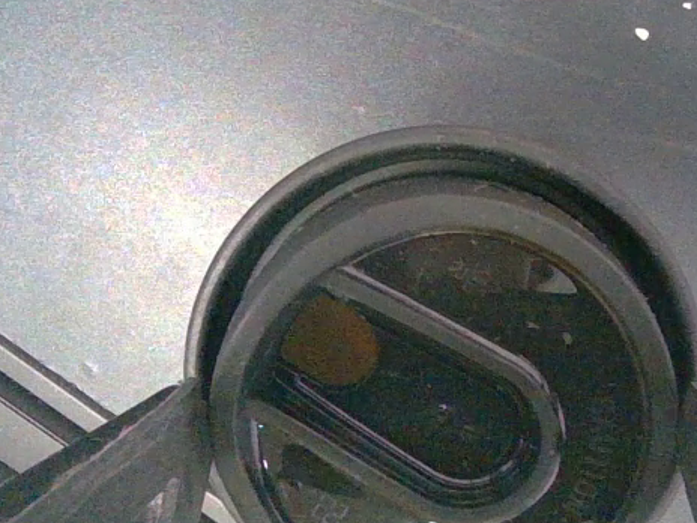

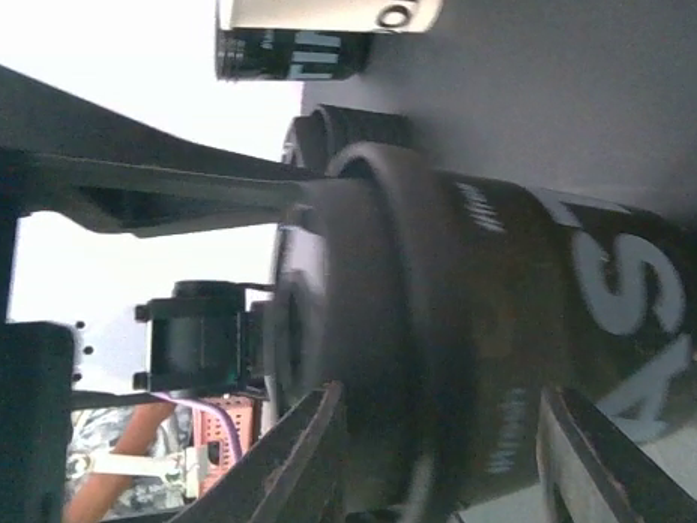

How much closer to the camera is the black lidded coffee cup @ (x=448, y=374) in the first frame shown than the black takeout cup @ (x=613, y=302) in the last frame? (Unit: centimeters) 3.6 centimeters.
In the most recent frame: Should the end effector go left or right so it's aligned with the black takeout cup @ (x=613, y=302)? Right.
